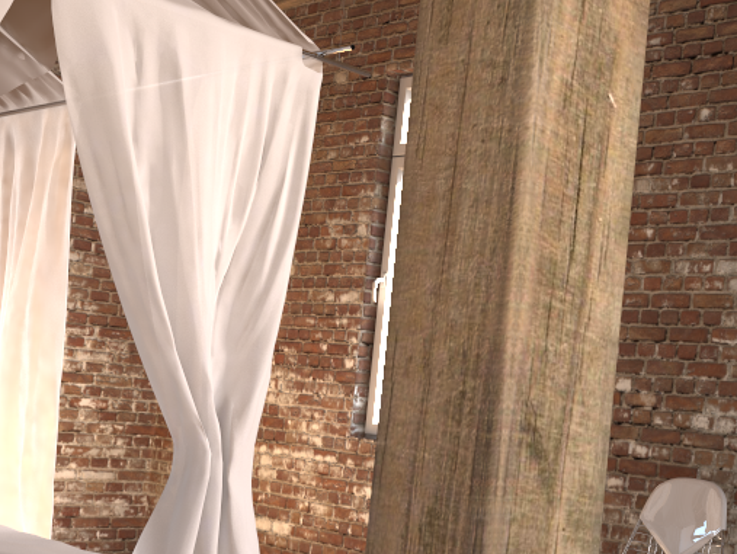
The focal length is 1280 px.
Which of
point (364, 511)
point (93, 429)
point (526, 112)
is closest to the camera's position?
point (526, 112)

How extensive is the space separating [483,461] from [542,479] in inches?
4.8

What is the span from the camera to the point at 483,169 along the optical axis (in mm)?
2075

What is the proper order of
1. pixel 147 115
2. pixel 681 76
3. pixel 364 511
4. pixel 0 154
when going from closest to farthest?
1. pixel 147 115
2. pixel 681 76
3. pixel 0 154
4. pixel 364 511

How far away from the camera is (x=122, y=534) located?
7.46 meters

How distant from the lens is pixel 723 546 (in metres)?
4.38

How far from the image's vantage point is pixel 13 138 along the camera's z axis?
549 centimetres

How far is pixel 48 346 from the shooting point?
5.05m

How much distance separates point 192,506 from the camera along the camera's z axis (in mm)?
3638

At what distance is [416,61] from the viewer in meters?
2.24

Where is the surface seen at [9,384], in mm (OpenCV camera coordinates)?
(-1380, 423, 5145)

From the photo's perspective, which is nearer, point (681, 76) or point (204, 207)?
point (204, 207)

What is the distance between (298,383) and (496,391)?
4.70 meters

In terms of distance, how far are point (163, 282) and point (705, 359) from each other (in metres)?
2.19

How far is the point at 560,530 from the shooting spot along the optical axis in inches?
81.4

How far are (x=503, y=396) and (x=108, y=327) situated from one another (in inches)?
224

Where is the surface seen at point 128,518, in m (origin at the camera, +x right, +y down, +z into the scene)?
(-1.36, 1.39, 7.48)

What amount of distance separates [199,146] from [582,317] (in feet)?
5.79

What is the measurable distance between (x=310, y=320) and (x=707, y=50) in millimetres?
2565

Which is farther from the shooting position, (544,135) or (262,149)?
(262,149)

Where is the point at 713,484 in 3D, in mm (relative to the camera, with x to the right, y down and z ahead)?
(1250, 753, 4520)

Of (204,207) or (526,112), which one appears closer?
(526,112)

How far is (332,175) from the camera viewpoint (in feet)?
21.9
